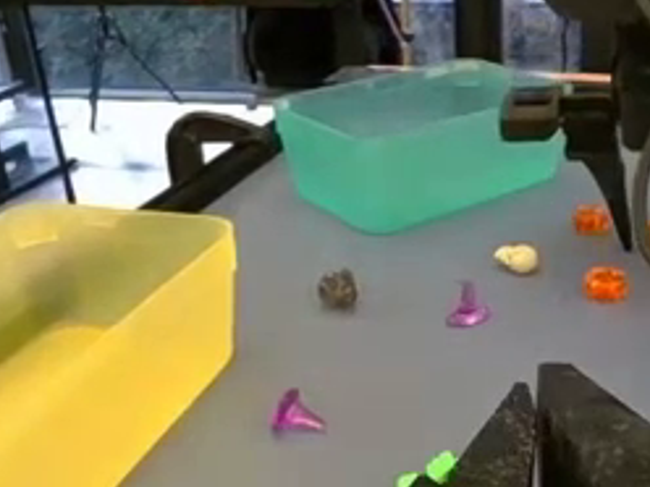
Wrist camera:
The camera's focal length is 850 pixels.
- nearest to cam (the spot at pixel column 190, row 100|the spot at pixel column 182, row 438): spot at pixel column 182, row 438
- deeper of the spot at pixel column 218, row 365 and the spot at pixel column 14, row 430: spot at pixel column 218, row 365
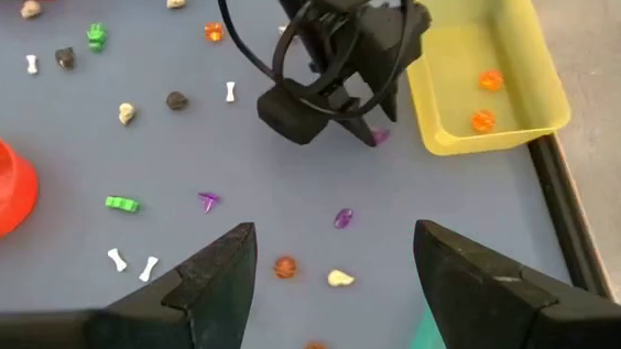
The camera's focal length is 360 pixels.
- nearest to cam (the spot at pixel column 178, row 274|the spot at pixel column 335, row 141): spot at pixel column 178, row 274
